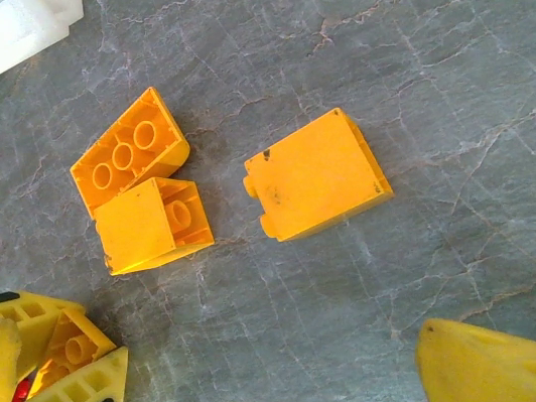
1. Is the yellow lego at x=317, y=177 leftward or rightward of the gripper?
Right
2. With 1 inch more along my pointing direction, would I still be short of the yellow lego at x=317, y=177? Reply YES or NO.
YES
